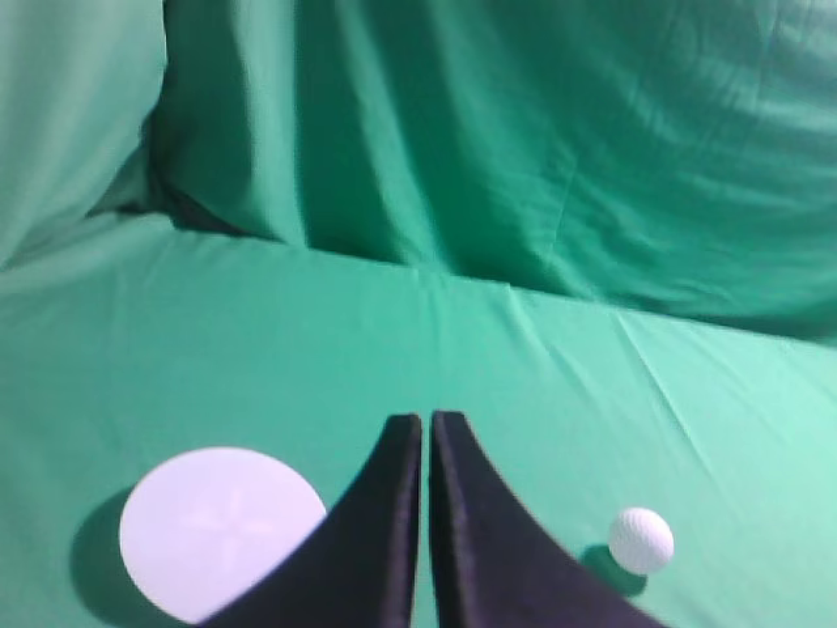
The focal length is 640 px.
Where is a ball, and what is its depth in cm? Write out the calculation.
Pixel: (641, 542)
Edge pixels: (618, 563), (662, 519)
Span in pixels = sqrt((662 - 618)^2 + (563 - 519)^2) = 62 px
Physical span ≈ 4.0 cm
Distance = focal length * physical span / span in pixels = 640 * 4.0 / 62 = 41.3 cm
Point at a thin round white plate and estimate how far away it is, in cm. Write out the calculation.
Pixel: (216, 516)
Edge pixels: (136, 584), (280, 462)
Span in pixels = sqrt((280 - 136)^2 + (584 - 462)^2) = 189 px
Physical span ≈ 11.1 cm
Distance = focal length * physical span / span in pixels = 640 * 11.1 / 189 = 37.6 cm
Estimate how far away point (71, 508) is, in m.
0.367
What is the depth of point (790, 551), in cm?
46.9
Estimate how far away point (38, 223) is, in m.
0.559
